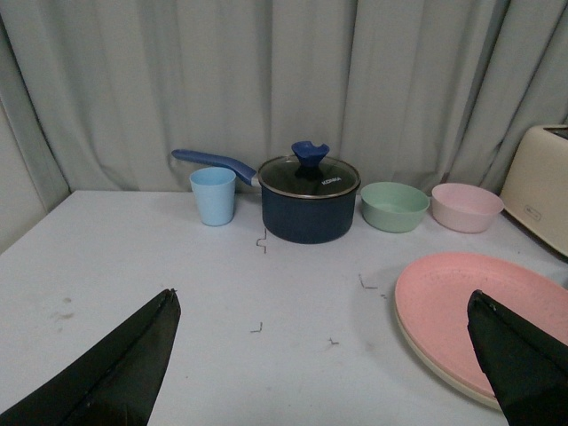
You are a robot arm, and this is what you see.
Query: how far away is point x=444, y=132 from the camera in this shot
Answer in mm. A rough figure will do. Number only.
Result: 628
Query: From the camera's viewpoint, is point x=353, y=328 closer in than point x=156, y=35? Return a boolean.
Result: true
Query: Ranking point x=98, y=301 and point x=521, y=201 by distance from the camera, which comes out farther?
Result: point x=521, y=201
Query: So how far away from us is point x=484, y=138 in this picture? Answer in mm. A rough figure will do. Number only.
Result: 632
